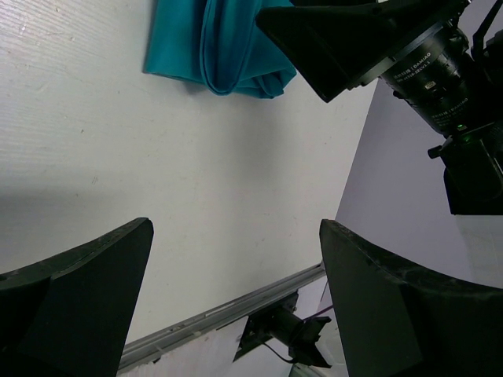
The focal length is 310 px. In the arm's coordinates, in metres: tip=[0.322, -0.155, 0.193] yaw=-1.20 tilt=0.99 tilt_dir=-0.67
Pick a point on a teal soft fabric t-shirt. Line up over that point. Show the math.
Teal soft fabric t-shirt: pixel (207, 42)
Spot straight below the gripper: (66, 154)
Offset right in the image ≈ 0.128 m
Offset up in the image ≈ 0.082 m
Image right, in the arm's axes = (cos(yaw), sin(yaw)) = (cos(-1.20), sin(-1.20)) = (0.362, -0.932)
Image up, in the arm's axes = (-sin(yaw), cos(yaw)) = (0.932, 0.362)
Move = offset right × image right + offset up × image up = 0.128 × (0.362, -0.932) + 0.082 × (0.932, 0.362) = (0.123, -0.090) m
New position = tip + move = (0.322, -0.155) + (0.123, -0.090) = (0.445, -0.245) m
Length of the move = √(0.123² + (-0.090)²) = 0.152 m
Lined up before moving (within 0.02 m)? 0.152 ≥ 0.02, so no
